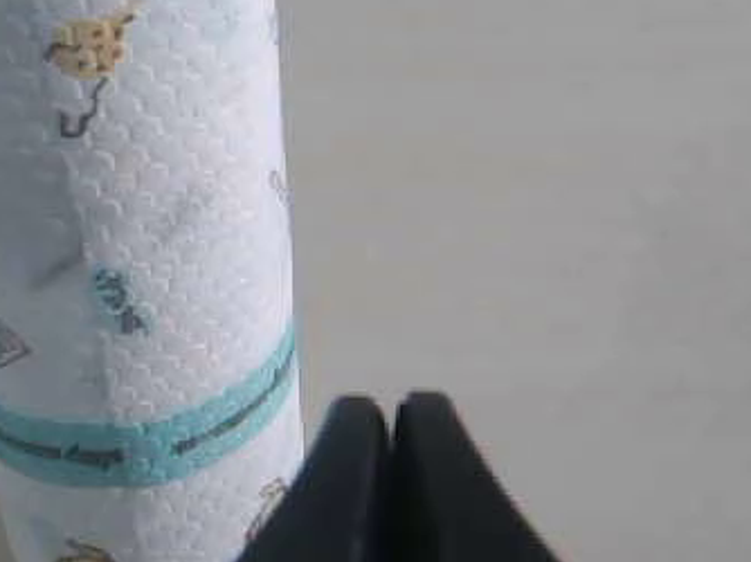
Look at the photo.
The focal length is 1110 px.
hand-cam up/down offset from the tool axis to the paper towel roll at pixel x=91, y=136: 7 millimetres up
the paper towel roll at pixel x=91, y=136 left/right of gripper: Left
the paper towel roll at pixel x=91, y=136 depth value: 208 millimetres
